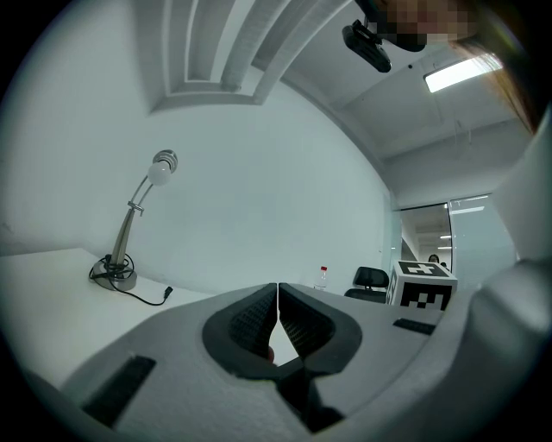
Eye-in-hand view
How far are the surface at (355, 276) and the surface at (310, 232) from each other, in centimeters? approx. 70 centimeters
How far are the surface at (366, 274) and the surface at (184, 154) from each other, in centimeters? approx. 158 centimeters
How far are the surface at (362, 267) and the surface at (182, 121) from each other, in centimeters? approx. 169 centimeters
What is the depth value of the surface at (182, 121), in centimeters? approx. 48 centimeters
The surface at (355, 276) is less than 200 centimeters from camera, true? yes
